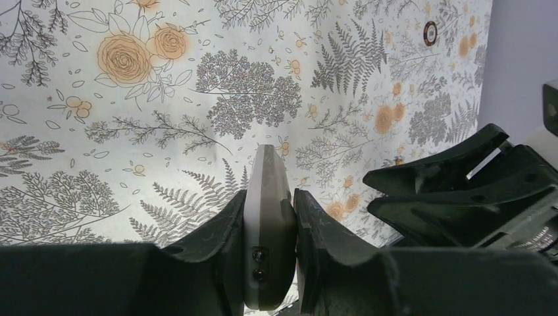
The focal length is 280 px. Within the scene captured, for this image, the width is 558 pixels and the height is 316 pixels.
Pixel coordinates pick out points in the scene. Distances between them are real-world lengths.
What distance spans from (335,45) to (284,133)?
0.437 feet

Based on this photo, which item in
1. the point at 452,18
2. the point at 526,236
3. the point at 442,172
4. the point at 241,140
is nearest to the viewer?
the point at 526,236

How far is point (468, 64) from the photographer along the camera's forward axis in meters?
0.586

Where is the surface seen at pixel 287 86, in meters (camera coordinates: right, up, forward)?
(0.009, 0.087, 0.330)

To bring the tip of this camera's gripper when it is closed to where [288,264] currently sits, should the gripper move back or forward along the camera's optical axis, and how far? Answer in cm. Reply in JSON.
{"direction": "back", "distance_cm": 4.1}

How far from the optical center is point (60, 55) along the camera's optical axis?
0.206 m

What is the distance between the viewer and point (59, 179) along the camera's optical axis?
0.723 ft

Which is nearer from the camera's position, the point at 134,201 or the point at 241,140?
the point at 134,201

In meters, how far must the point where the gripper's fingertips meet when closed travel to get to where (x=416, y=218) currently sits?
0.143

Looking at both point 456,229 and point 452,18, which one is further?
point 452,18

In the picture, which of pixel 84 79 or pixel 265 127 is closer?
pixel 84 79

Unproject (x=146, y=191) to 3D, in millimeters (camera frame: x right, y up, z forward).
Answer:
(-124, -28, 260)

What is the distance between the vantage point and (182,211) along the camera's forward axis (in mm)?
285

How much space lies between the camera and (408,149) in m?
0.510

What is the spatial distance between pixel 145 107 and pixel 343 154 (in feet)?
0.878

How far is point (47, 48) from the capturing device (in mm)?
202

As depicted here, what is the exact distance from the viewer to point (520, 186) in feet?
0.628

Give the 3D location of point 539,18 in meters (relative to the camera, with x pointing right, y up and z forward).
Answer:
(0.521, 0.288, 0.566)

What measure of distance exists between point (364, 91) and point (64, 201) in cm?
37.4

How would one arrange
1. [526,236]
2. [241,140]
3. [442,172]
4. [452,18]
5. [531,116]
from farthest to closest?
[531,116] > [452,18] > [241,140] > [442,172] > [526,236]

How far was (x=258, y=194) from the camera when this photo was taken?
0.109 metres

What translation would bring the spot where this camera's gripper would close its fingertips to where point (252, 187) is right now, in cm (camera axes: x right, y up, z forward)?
(-0.9, 0.8, -3.7)

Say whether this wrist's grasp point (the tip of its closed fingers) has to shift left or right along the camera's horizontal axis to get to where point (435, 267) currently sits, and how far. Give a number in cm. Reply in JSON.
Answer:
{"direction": "right", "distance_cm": 2.0}

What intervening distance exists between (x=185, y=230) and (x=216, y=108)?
129 millimetres

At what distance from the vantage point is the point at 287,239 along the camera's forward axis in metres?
0.106

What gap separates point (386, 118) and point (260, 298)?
410mm

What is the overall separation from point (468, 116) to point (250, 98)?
56.5 centimetres
